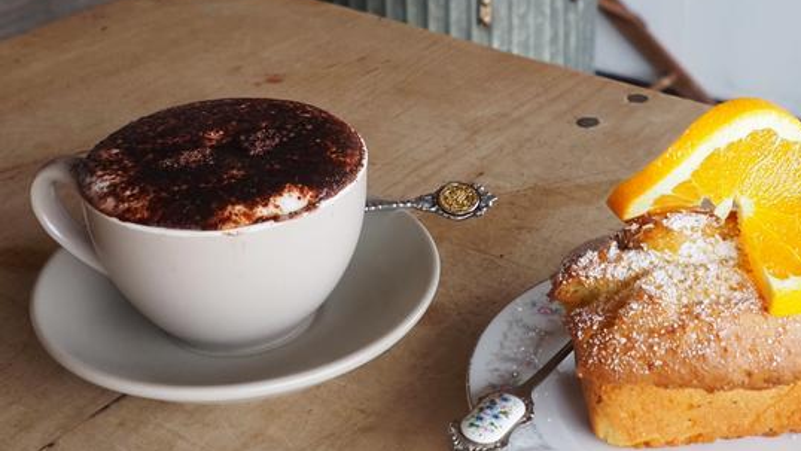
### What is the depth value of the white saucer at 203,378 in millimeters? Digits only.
741

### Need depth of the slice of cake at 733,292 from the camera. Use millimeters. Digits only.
724

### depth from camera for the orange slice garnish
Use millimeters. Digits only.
757

